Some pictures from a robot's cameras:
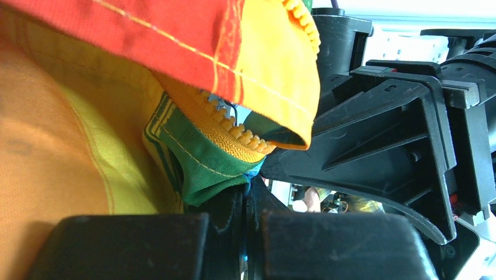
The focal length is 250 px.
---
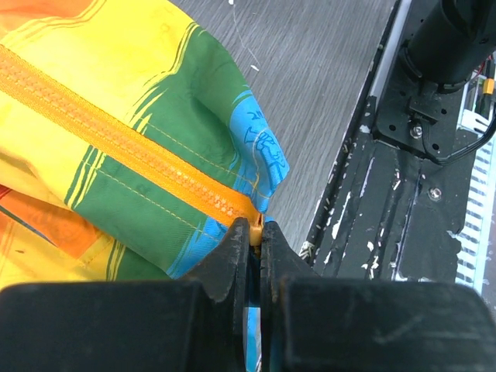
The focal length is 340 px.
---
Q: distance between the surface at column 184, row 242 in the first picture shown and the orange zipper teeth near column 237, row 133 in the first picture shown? 5.7 cm
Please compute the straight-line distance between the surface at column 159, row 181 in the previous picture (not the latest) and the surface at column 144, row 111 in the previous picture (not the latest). 3.9 cm
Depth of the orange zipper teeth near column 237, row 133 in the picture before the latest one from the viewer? 8.6 cm
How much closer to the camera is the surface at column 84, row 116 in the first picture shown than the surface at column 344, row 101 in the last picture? 18.9 cm
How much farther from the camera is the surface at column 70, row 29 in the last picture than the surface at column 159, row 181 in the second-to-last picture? 5.9 cm
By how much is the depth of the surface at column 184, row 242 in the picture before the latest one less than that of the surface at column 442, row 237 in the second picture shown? 22.2 cm
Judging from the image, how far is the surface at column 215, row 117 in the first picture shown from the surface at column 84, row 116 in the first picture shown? 6.2 cm
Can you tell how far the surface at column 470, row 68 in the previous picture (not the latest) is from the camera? 13.7 cm
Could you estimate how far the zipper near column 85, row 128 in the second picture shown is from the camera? 15.3 cm
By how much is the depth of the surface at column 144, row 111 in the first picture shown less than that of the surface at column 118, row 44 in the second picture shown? 5.5 cm
